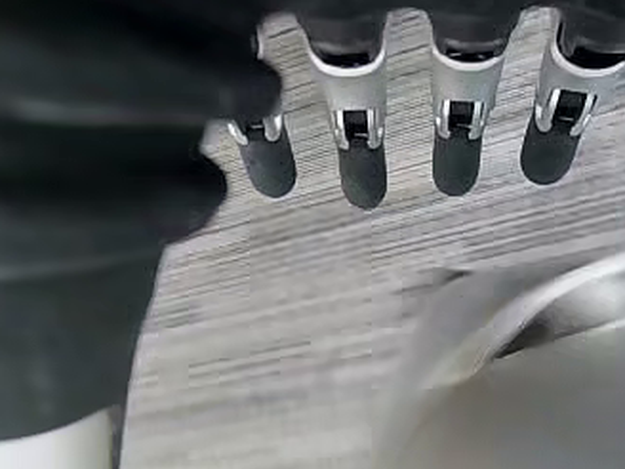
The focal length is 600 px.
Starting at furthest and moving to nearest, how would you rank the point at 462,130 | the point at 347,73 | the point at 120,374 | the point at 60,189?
the point at 462,130 → the point at 347,73 → the point at 120,374 → the point at 60,189

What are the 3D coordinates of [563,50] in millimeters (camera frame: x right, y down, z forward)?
(51, -37, 128)

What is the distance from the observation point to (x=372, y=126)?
17.7cm

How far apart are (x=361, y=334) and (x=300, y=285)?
83mm

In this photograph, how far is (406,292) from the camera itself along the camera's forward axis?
586mm

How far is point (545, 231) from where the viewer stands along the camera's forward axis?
55.2cm

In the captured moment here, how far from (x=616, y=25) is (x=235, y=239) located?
57.3 centimetres

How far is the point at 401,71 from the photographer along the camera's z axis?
624 millimetres

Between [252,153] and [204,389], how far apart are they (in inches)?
20.61

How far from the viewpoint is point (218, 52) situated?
0.07 m

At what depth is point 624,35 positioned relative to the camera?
11.0cm

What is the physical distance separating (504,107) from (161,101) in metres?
0.57

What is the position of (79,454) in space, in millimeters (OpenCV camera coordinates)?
(-28, 26, 70)

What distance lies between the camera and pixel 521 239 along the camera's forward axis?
0.56 m

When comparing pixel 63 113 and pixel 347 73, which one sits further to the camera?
pixel 347 73

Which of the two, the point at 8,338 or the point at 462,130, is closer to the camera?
the point at 8,338

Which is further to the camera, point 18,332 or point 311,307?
point 311,307

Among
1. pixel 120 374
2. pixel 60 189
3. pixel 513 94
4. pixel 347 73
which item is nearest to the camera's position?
pixel 60 189

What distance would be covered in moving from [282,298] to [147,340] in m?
0.17

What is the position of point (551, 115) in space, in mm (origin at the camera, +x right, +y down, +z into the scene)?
(61, -30, 158)

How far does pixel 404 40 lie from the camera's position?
628 mm

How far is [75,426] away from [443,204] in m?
0.55

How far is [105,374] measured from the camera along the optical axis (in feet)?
0.23
